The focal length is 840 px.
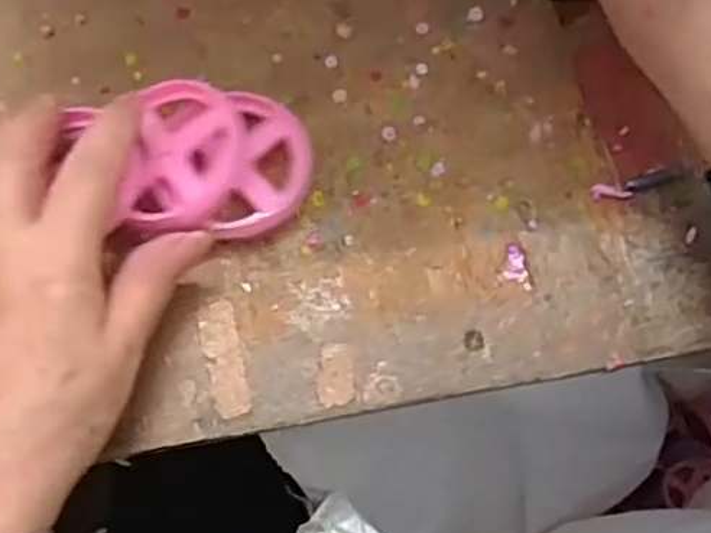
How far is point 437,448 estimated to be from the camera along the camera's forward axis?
62.5 centimetres

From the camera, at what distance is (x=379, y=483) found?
61.7 centimetres

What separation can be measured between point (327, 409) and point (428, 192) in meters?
0.103

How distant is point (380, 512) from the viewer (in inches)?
24.50

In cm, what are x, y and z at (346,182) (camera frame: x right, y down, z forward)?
(-0.5, -3.5, 36.1)

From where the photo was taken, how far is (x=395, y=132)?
0.370 metres

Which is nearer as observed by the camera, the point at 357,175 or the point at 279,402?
the point at 279,402

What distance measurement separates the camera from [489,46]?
15.24 inches

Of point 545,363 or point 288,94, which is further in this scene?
point 288,94

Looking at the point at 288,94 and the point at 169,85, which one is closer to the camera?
the point at 169,85

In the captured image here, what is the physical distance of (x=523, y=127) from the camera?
374 millimetres

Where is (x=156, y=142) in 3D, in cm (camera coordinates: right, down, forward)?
(-8.3, -5.1, 34.6)

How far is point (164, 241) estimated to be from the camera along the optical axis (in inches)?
12.21

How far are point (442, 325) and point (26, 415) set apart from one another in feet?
0.533

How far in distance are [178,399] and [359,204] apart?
11.1 cm

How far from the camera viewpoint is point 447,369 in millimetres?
332

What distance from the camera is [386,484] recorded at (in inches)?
24.36

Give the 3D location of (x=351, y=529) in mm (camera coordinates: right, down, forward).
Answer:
(-2, 122, 377)

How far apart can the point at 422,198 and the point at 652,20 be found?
10.9 cm

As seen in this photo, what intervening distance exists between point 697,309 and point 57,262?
249 millimetres

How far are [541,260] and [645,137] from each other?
0.077 meters
